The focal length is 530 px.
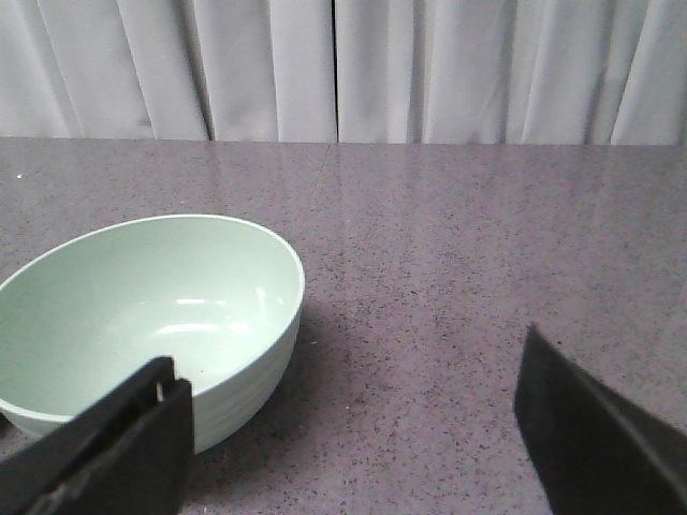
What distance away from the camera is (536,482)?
32.7cm

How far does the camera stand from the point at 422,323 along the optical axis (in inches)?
17.78

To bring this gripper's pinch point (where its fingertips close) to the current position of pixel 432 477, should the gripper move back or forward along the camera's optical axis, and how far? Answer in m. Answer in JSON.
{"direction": "forward", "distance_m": 0.214}

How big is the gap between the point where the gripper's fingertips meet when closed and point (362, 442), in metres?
0.257

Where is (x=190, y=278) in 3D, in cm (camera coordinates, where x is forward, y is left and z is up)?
(43.0, 12.2, -2.7)

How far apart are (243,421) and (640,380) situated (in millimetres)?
288

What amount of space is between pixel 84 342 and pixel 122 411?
0.339 metres

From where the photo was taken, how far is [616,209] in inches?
23.72

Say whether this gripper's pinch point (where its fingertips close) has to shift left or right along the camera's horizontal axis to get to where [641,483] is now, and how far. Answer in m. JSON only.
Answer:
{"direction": "right", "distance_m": 0.037}

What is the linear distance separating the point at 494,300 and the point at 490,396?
0.112m

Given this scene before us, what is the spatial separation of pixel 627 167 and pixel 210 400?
63.5 cm

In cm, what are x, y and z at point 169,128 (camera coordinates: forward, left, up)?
(81.1, 26.2, 17.9)

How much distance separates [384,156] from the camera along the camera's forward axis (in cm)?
75.0

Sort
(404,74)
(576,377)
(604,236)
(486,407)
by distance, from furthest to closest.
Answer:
(404,74) > (604,236) > (486,407) > (576,377)

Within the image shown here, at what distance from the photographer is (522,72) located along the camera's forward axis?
72.5 cm

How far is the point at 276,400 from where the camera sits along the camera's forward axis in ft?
1.264

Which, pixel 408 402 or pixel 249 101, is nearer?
pixel 408 402

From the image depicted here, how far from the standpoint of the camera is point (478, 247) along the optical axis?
1.796 feet

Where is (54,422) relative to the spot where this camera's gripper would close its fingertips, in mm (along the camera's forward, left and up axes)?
(131, 136, -50)

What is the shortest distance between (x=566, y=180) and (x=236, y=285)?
45.6cm

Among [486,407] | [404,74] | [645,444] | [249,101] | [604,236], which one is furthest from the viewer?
[249,101]

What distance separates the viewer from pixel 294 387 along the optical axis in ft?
1.295

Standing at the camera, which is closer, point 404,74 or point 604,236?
point 604,236

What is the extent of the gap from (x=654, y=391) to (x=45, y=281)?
43.9cm

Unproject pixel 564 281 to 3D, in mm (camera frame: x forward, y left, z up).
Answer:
(494, -208, -34)

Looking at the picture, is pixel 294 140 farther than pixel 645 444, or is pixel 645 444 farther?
pixel 294 140

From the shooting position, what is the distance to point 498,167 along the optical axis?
70.5 centimetres
